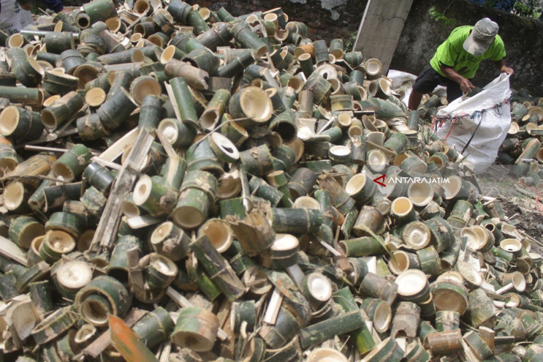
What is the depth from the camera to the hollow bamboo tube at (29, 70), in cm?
367.4
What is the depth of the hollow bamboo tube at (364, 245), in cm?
321.9
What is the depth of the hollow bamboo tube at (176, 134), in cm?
308.8
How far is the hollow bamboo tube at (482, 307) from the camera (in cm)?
312.9
